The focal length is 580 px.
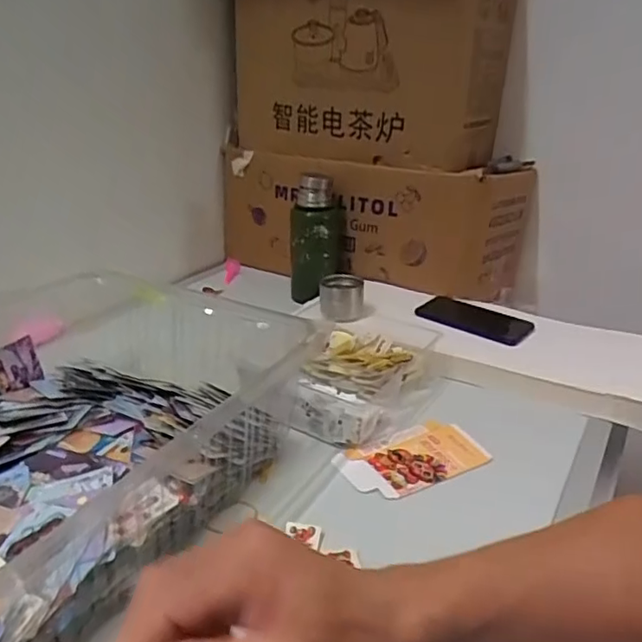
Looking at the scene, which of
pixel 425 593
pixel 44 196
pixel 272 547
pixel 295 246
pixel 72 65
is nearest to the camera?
pixel 272 547

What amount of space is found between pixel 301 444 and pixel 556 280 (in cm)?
111.1

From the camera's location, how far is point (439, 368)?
76.0 centimetres

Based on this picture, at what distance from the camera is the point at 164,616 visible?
0.793 ft

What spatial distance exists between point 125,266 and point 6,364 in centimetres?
77.4

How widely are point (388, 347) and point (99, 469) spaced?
1.370ft

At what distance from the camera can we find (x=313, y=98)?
3.449 feet

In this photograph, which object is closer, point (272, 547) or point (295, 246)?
point (272, 547)

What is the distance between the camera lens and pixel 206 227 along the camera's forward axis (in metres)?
1.267

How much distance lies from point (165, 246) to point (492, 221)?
2.360 ft

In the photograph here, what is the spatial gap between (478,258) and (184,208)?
62.8 cm

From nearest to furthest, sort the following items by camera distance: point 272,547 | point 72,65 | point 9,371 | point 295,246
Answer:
point 272,547 → point 9,371 → point 295,246 → point 72,65

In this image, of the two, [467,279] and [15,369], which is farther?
[467,279]

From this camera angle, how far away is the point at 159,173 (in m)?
1.238

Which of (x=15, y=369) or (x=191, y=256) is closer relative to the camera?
(x=15, y=369)

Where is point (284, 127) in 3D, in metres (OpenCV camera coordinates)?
(-0.069, -0.361, 1.090)

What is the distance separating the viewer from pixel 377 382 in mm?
718

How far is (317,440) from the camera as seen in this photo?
2.061 ft

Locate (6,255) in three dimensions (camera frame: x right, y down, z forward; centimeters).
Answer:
(-73.5, -15.3, 136.3)

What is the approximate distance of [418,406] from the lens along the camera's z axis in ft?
2.371

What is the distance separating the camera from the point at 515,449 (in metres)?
0.722

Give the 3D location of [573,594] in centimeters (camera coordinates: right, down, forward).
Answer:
(13.2, 14.3, 30.5)

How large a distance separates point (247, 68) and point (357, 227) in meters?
0.338
